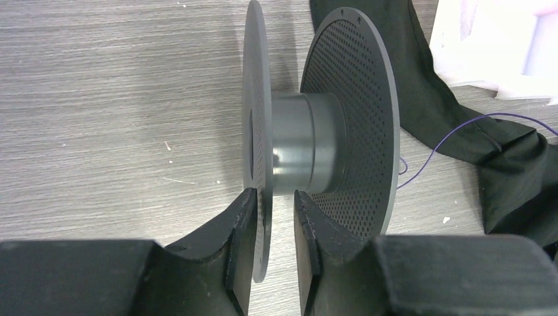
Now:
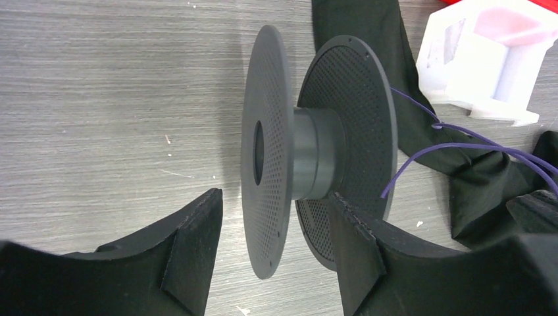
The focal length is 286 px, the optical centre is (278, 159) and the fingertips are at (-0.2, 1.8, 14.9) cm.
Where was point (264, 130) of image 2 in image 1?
[253, 120]
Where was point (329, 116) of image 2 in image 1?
[329, 101]
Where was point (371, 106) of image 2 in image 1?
[370, 85]
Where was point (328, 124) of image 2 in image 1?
[327, 110]
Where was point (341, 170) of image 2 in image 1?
[342, 160]
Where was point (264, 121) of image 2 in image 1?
[252, 111]
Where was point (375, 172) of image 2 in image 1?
[377, 159]
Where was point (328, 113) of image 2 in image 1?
[327, 98]
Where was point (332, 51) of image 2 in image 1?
[328, 29]
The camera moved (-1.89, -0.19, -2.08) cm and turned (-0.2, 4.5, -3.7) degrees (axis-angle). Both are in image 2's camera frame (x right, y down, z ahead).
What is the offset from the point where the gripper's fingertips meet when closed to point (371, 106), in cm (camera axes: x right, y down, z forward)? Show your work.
In image 1: (370, 85)
Lens distortion: small
Corrected for the turn = (370, 85) rotated by (0.2, -4.5, 3.7) degrees = (350, 91)
Shift in x = 350 - 371 = -21 px
Pixels from centre = 350 - 278 = 72 px
Depth = (focal length · move right - pixels from centre · move ahead) / shift = (286 · (-1.89) - 72 · (-2.08)) / (-21) = (-540.54 - (-149.76)) / (-21) = -390.78 / (-21) = 18.6 cm
Right of the camera = (x - centre x) · depth / focal length = (371 - 278) · 18.6 / 286 = 6.0 cm
Down from the camera = (y - centre y) · depth / focal length = (106 - 159) · 18.6 / 286 = -3.4 cm
Offset = (right, down, depth) - fingertips = (6.0, -3.4, 18.6) - (-0.2, 1.8, 14.9) = (6.2, -5.2, 3.7) cm
Between the fingers? no
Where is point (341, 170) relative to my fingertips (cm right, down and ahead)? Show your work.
In image 1: (342, 160)
Lens distortion: small
Corrected for the turn = (342, 160) rotated by (0.2, -4.5, 3.7) degrees = (319, 162)
Shift in x = 319 - 341 = -22 px
Pixels from centre = 319 - 278 = 41 px
Depth = (focal length · move right - pixels from centre · move ahead) / shift = (286 · (-1.89) - 41 · (-2.08)) / (-22) = (-540.54 - (-85.28)) / (-22) = -455.26 / (-22) = 20.7 cm
Right of the camera = (x - centre x) · depth / focal length = (341 - 278) · 20.7 / 286 = 4.6 cm
Down from the camera = (y - centre y) · depth / focal length = (170 - 159) · 20.7 / 286 = 0.8 cm
Offset = (right, down, depth) - fingertips = (4.6, 0.8, 20.7) - (-0.2, 1.8, 14.9) = (4.8, -1.0, 5.8) cm
Between the fingers? no
